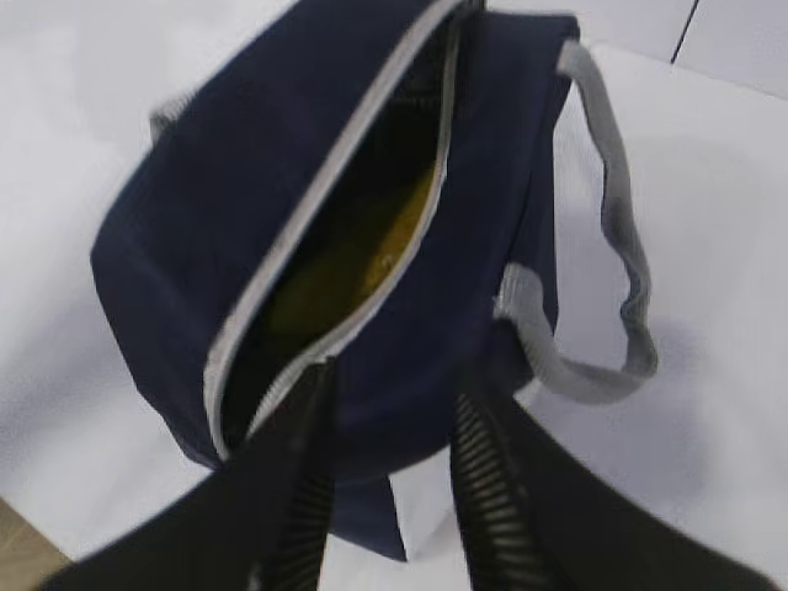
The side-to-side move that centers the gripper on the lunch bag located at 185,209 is 6.6 cm to the left.
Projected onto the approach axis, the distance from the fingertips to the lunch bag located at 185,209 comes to 9.4 cm.
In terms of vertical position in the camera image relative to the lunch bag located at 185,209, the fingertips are further down.
